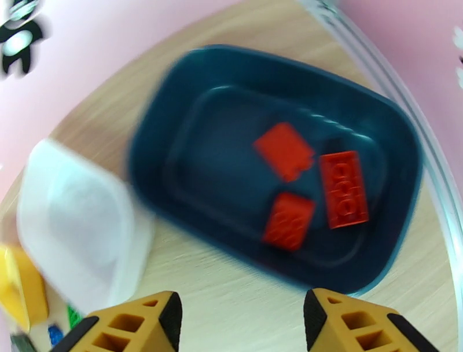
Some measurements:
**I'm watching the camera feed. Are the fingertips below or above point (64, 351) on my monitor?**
above

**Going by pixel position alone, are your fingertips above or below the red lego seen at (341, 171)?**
below

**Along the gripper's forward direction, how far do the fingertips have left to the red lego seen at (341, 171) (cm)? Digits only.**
12.7

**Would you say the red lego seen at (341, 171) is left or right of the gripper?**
right

